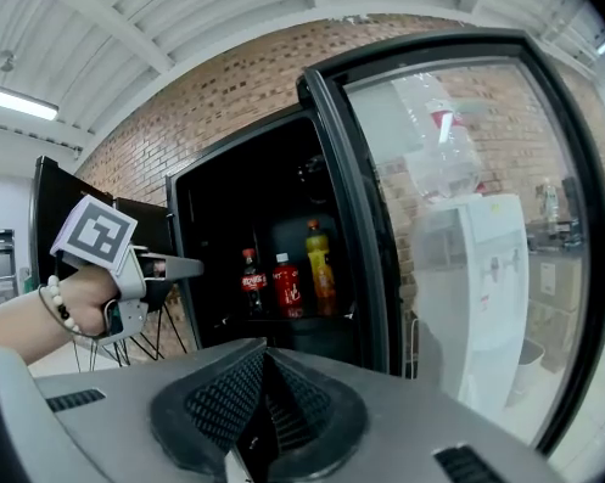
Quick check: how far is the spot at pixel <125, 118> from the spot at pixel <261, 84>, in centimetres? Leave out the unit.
158.3

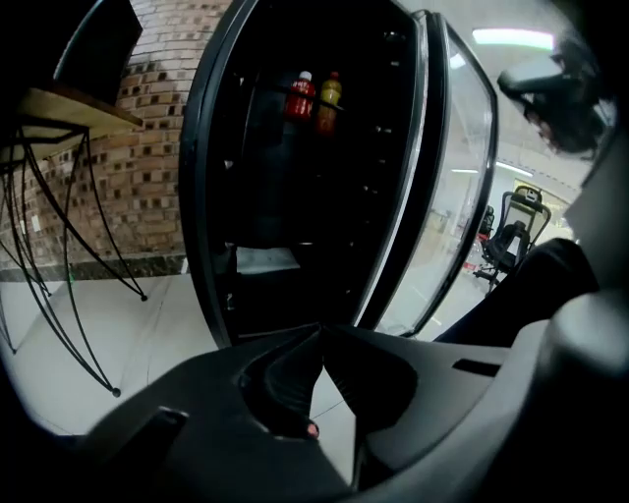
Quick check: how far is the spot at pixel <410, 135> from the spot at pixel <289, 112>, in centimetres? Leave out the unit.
26.1

